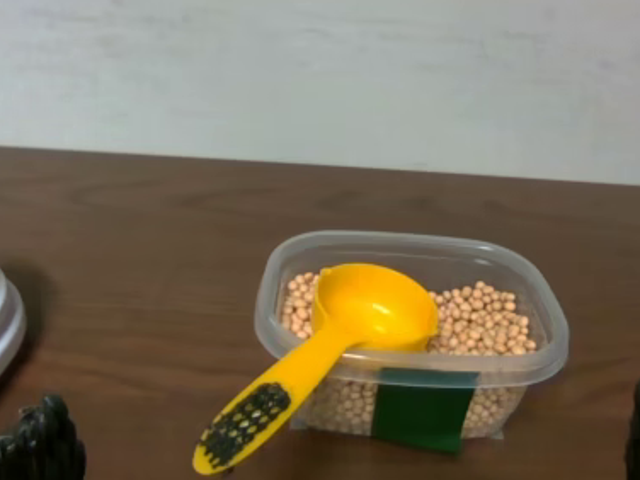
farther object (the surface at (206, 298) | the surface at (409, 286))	surface at (206, 298)
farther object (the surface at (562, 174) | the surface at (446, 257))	surface at (562, 174)
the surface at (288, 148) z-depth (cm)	60.8
